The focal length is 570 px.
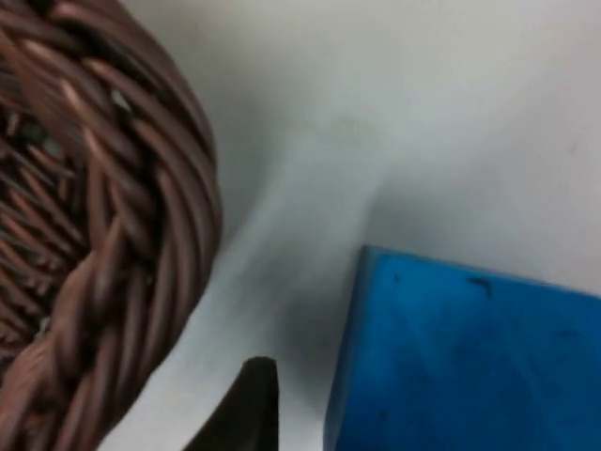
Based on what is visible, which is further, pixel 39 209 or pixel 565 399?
pixel 39 209

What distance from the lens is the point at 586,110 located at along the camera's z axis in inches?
5.63

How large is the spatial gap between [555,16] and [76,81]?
0.389ft

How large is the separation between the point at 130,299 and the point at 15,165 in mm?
73

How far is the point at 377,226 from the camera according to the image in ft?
0.475

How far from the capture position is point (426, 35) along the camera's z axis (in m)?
0.145

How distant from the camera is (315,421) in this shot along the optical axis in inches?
5.69

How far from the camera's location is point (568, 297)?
0.320 feet

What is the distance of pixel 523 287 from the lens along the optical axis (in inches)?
3.86

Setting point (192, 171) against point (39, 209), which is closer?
point (192, 171)

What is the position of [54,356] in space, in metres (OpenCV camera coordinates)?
(-0.034, 0.016, 0.081)

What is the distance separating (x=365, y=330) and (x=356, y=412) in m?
0.014

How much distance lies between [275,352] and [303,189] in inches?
1.66

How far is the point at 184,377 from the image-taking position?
146mm

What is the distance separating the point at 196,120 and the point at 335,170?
0.060 meters

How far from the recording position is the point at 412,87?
0.145 meters

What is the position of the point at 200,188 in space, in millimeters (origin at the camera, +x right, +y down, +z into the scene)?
(-15, -8, 87)

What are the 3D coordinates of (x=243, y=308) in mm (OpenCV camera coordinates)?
(-14, 17, 145)

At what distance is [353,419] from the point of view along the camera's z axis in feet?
0.319

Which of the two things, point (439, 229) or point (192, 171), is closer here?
point (192, 171)
